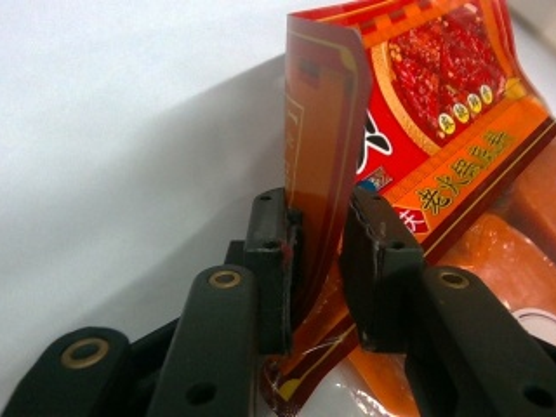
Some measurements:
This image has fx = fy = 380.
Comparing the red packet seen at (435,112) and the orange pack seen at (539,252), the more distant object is the red packet.
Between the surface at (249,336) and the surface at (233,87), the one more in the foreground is the surface at (249,336).
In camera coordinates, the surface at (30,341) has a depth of 8.7cm.
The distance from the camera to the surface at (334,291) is 9.4cm.
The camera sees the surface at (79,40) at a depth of 12.9cm.
